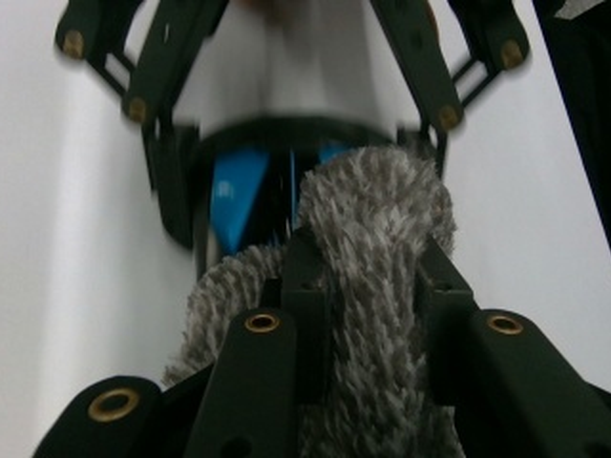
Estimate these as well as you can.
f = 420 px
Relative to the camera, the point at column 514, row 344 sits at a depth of 6.3 cm.
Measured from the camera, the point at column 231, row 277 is 9.2 cm away.
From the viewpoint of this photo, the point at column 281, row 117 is 13.7 cm away.
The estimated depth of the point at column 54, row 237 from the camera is 16.3 cm.
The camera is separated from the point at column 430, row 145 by 11.3 cm.
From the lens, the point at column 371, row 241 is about 8.0 cm away.
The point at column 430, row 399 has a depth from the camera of 7.4 cm.
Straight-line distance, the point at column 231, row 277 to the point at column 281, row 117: 6.6 cm.
